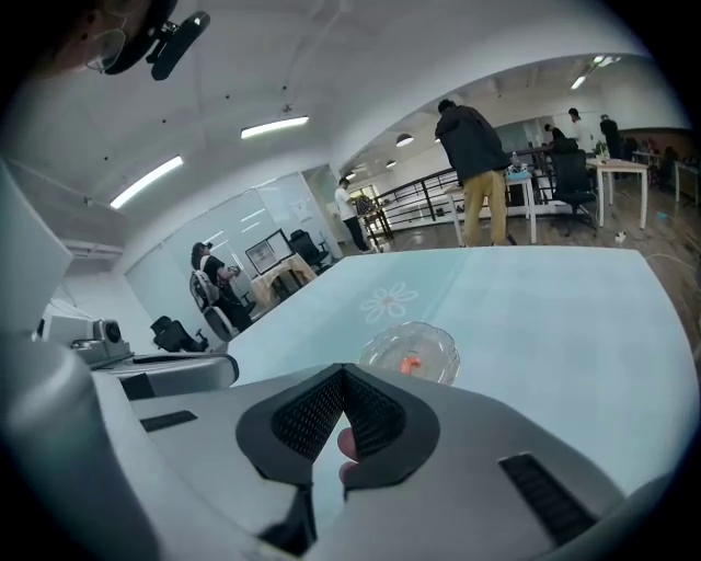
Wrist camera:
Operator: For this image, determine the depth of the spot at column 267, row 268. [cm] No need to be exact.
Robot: ~253 centimeters
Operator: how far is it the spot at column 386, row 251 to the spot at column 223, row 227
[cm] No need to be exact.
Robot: ~310 centimeters
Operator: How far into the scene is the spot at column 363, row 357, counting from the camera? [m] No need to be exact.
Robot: ~0.27 meters
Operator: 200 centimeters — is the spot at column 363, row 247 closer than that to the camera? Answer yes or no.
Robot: no
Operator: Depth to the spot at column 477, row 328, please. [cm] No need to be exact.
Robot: ~23 centimeters
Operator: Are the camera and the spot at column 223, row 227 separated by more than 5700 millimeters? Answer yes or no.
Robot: no
